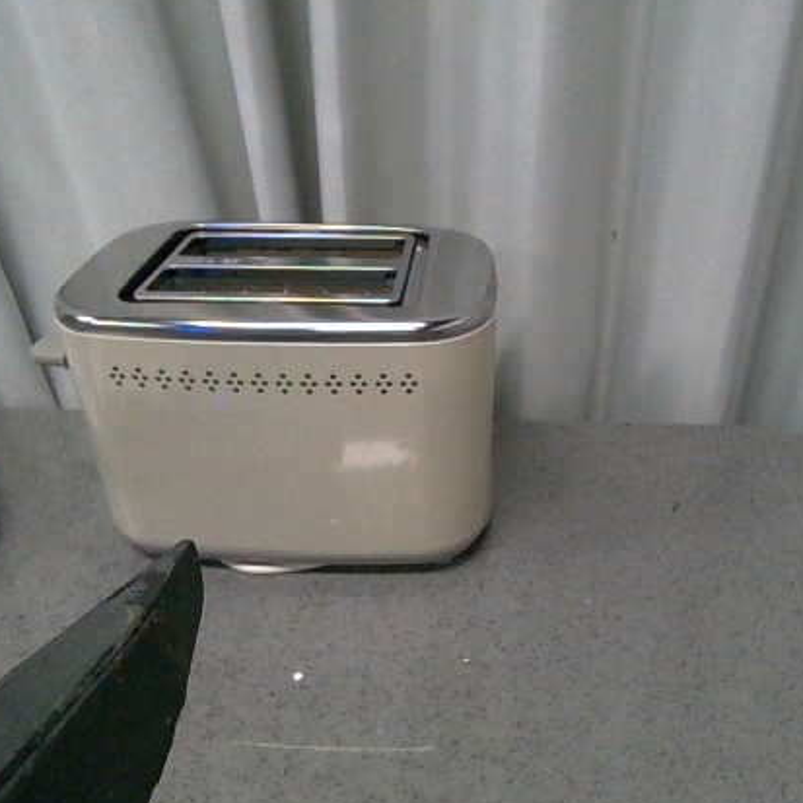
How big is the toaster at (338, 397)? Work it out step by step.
Actual size ≈ 23.5 cm
Opposite edges: (80, 397), (492, 397)
Size in pixels = 492 − 80 = 412 px
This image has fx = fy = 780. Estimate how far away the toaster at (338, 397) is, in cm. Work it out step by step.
Distance = focal length × actual size / size in pixels = 780 × 23.5 / 412 = 44.5 cm
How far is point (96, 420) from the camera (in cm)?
44.8
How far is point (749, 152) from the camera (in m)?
0.534
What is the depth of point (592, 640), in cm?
45.1
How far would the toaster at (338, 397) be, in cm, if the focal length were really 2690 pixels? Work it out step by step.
Distance = focal length × actual size / size in pixels = 2690 × 23.5 / 412 = 153.4 cm
